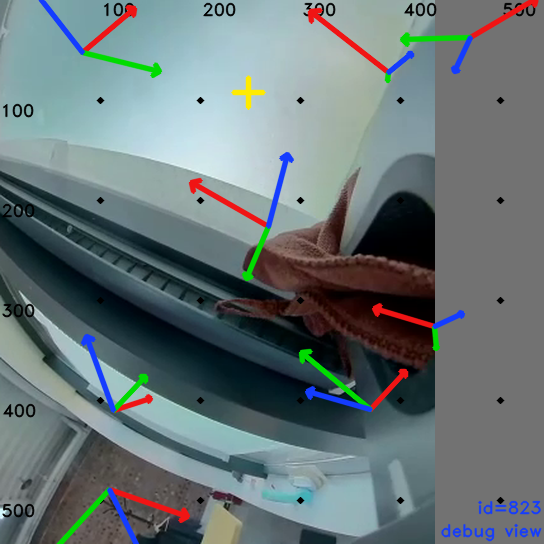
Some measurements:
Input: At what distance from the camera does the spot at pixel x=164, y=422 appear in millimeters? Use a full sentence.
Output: From where the picture was taken, the spot at pixel x=164, y=422 is about 1115mm away.
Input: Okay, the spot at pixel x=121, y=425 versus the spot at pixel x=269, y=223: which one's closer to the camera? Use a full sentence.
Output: Of the spot at pixel x=121, y=425 and the spot at pixel x=269, y=223, the camera is closer to the spot at pixel x=269, y=223.
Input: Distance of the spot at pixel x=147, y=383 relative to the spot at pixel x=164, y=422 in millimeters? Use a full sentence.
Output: The straight-line distance between the spot at pixel x=164, y=422 and the spot at pixel x=147, y=383 is 1375mm.
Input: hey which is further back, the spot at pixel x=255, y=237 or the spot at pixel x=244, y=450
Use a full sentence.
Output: Measured from the camera, the farther of the spot at pixel x=255, y=237 and the spot at pixel x=244, y=450 is the spot at pixel x=244, y=450.
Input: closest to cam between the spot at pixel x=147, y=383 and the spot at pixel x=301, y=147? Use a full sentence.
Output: In this photo, of the spot at pixel x=147, y=383 and the spot at pixel x=301, y=147, the one closer to the camera is the spot at pixel x=301, y=147.
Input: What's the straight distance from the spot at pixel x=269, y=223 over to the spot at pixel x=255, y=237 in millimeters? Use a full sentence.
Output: The distance of the spot at pixel x=269, y=223 from the spot at pixel x=255, y=237 is about 19mm.
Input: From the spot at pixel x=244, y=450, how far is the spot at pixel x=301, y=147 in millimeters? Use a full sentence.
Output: The 3D distance between the spot at pixel x=244, y=450 and the spot at pixel x=301, y=147 comes to 1554mm.
